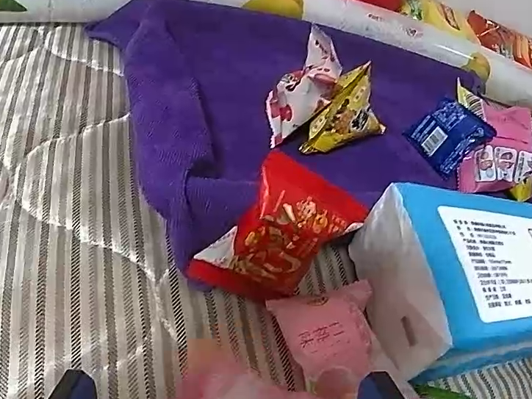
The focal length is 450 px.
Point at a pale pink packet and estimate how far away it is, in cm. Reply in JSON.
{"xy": [331, 332], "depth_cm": 19.5}
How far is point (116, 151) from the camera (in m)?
0.252
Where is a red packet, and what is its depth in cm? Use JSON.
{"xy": [286, 228], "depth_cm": 18.8}
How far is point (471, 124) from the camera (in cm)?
29.8
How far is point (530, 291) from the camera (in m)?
0.196
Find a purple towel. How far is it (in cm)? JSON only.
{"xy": [191, 96], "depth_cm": 23.7}
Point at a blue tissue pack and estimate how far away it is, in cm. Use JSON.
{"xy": [492, 272], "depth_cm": 19.3}
